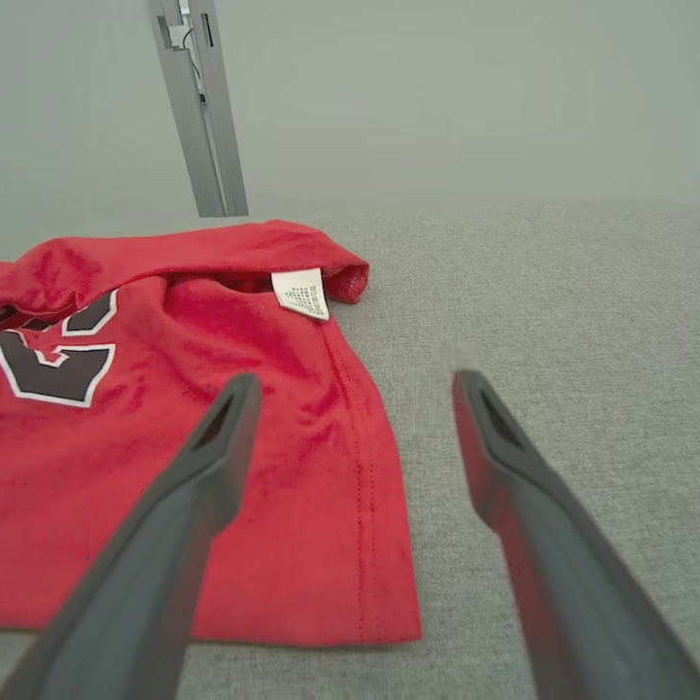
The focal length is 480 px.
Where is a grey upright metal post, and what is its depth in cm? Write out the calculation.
Position in the image: (197, 106)
Edges: (173, 111), (229, 103)
Span in the image = sqrt((229 - 173)^2 + (111 - 103)^2) = 57 px
Real span: about 7.6 cm
Depth = focal length * real span / span in the image = 480 * 7.6 / 57 = 64.0 cm
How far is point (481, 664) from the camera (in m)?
0.14
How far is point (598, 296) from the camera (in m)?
0.29
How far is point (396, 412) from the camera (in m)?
0.21
